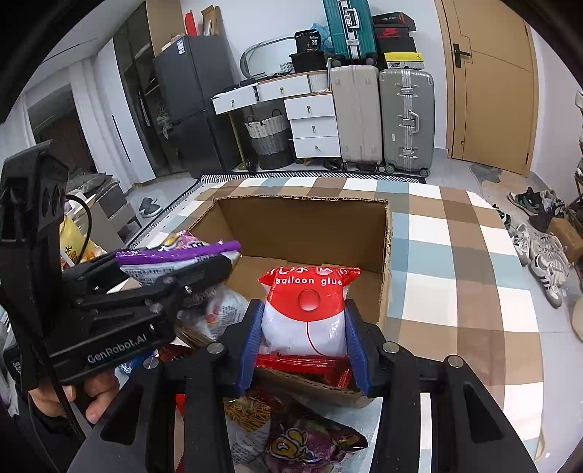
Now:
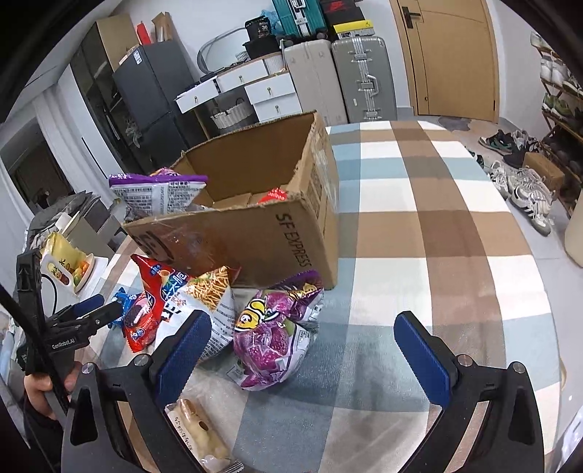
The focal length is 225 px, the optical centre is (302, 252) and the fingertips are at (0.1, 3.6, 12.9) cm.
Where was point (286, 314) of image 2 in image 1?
[328, 460]
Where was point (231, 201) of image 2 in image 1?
[262, 266]
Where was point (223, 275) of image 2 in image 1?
[265, 412]
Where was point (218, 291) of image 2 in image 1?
[258, 423]
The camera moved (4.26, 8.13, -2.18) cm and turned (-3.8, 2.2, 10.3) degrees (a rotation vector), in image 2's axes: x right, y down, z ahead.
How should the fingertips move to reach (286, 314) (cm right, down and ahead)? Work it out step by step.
In image 1: (328, 460)
Lens distortion: too large to triangulate
Estimated depth ≈ 12.3 cm
Right of the camera = (x - centre x) * depth / focal length = (286 - 302) * 12.3 / 225 = -0.9 cm
Down from the camera = (y - centre y) * depth / focal length = (314 - 252) * 12.3 / 225 = 3.4 cm
Offset = (right, down, depth) - fingertips = (-0.9, 3.4, 12.3) - (0.1, 3.6, 12.9) = (-1.0, -0.2, -0.6) cm
Would the fingertips close on that exact spot? yes
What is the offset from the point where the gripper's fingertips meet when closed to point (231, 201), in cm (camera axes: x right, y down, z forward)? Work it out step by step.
In image 1: (262, 266)
Lens distortion: small
With the camera's turn undone = (262, 266) rotated by (3.8, -2.2, -10.3) degrees = (255, 259)
Parallax in y = 259 - 201 = 58 px
Pixels from centre = 259 - 252 = 7 px
Depth = (focal length * move down - pixels from centre * move ahead) / parallax = (225 * 8.13 - 7 * (-2.18)) / 58 = (1829.25 - (-15.26)) / 58 = 1844.51 / 58 = 31.8 cm
Right of the camera ≈ -10.6 cm
Down from the camera ≈ -7.6 cm
Offset = (right, down, depth) - fingertips = (-10.6, -7.6, 31.8) - (0.1, 3.6, 12.9) = (-10.7, -11.2, 18.9) cm
Would the fingertips close on that exact spot? no
